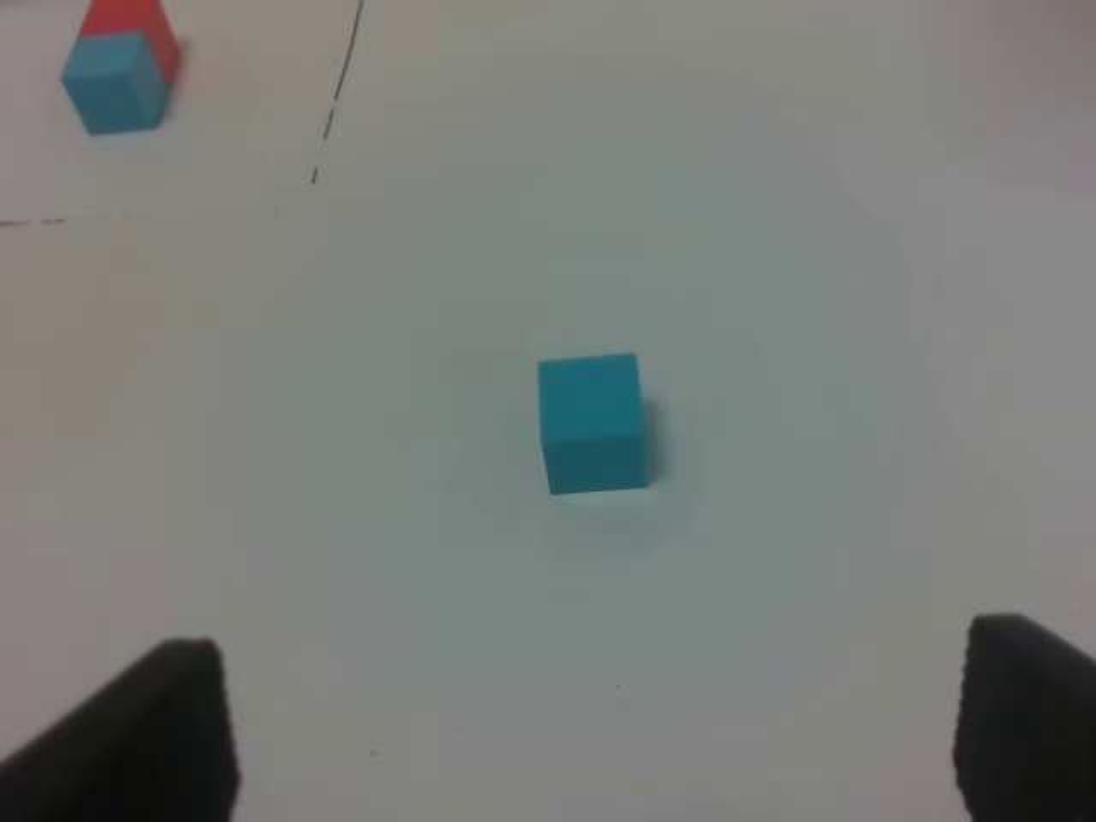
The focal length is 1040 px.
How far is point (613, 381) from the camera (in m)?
0.42
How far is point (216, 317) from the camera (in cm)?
51.4
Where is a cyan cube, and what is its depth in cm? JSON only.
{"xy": [591, 425], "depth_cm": 40.7}
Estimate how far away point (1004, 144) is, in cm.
55.5
